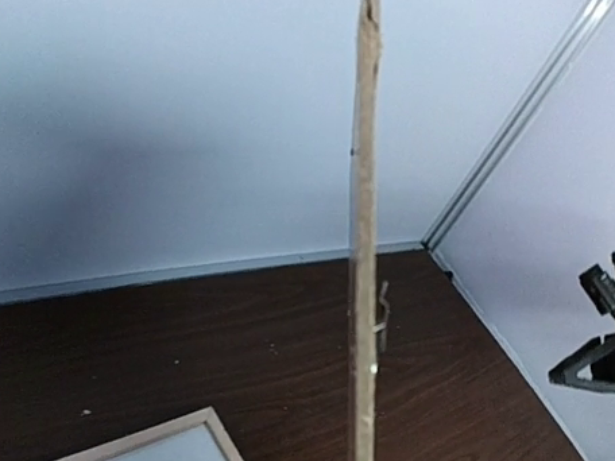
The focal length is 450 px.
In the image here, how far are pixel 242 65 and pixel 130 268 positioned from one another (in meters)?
0.34

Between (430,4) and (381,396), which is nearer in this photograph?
(430,4)

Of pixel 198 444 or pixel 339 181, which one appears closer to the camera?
pixel 198 444

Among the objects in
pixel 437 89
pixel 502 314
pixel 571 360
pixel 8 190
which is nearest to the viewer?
pixel 571 360

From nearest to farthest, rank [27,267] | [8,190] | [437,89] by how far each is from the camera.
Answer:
[8,190]
[27,267]
[437,89]

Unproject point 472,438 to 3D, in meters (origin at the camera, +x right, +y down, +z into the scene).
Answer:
(0.257, 0.326, 0.626)

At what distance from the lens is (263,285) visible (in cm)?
72.2

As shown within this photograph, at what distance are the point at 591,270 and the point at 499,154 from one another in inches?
20.02

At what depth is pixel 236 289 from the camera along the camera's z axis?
0.69m

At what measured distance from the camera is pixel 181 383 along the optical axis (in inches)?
21.09

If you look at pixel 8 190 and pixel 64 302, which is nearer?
pixel 8 190

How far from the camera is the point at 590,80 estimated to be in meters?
0.71

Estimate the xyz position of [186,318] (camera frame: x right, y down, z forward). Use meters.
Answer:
(-0.172, 0.121, 0.617)

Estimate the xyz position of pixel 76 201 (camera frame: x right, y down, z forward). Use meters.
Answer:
(-0.289, -0.042, 0.520)

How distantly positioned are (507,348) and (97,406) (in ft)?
2.56

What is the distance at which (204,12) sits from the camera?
1.447 feet

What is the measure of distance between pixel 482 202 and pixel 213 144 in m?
0.61

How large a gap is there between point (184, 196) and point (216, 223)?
0.08m

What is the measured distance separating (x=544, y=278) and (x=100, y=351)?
0.79 metres

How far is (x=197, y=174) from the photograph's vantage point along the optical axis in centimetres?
59.2

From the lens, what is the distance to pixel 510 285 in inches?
34.48

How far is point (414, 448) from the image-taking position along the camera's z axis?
57.9 centimetres

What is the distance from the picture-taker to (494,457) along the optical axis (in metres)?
0.61
